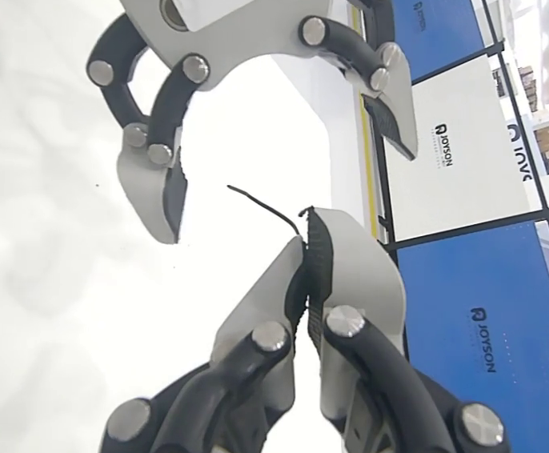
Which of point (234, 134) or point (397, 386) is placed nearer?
point (397, 386)

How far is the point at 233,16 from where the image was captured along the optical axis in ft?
0.421

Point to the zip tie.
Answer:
(268, 208)

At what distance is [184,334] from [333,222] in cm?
24.6

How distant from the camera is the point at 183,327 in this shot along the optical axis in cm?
31.9

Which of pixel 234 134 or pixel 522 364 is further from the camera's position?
pixel 522 364

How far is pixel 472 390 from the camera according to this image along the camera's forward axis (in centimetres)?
150.1

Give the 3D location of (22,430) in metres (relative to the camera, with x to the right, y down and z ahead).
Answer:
(-0.142, 0.118, 0.231)

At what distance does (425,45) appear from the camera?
8.023 feet

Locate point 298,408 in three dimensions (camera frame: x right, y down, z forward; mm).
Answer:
(30, 205, 396)

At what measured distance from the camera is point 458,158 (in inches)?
80.76

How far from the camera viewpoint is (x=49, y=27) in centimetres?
29.1

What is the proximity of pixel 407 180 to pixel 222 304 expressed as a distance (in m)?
2.139

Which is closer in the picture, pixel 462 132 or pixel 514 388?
pixel 514 388

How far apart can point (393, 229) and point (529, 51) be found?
4431 millimetres

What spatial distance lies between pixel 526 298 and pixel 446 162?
0.962m

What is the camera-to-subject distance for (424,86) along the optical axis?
2.360m

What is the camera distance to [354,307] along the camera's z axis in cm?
9.3
